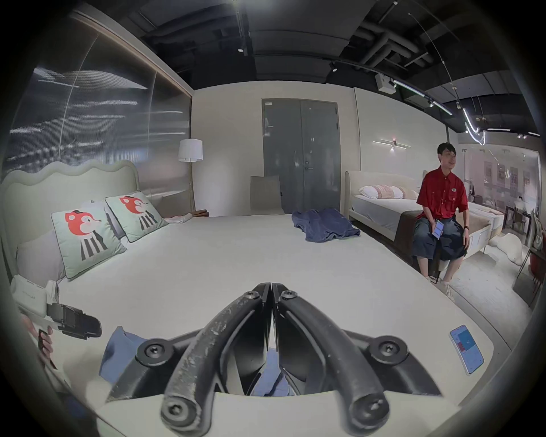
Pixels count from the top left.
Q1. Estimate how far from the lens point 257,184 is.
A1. Approx. 1.95m

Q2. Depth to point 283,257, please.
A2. Approx. 0.63m

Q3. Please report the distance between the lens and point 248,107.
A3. Approx. 2.47m

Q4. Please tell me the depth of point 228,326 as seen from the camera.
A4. Approx. 0.06m

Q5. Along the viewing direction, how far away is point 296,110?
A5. Approx. 2.50m

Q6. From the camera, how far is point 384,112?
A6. Approx. 2.42m

